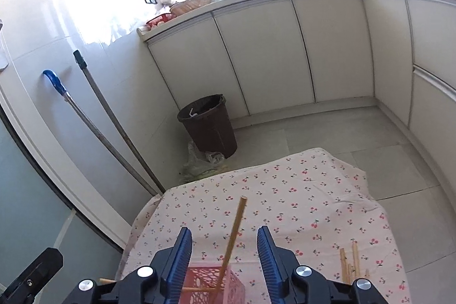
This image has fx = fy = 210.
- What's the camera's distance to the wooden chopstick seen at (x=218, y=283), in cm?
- 27.2 centimetres
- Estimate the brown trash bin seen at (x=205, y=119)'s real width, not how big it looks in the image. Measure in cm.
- 21.4 centimetres
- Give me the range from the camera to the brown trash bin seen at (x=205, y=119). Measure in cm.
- 90.8 centimetres
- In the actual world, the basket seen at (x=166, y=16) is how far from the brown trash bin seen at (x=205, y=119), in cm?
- 70.4 centimetres
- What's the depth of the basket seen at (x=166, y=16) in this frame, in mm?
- 843 millimetres
